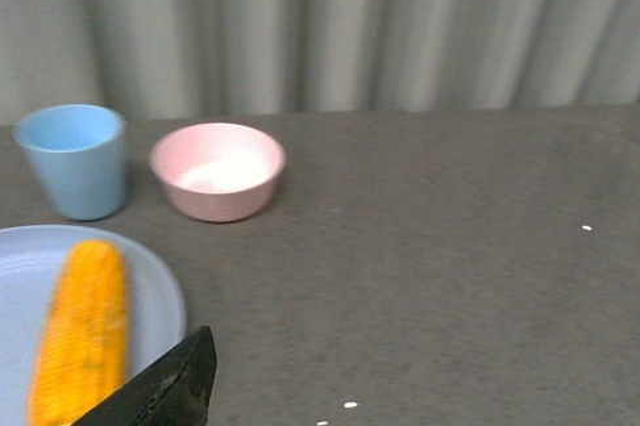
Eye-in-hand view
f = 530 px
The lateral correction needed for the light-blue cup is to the left.
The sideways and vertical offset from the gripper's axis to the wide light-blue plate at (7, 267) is 0.298 metres to the left and 0.163 metres down.
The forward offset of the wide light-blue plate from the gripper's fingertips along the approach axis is 0.255 metres.
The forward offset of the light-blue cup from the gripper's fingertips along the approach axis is 0.323 metres.
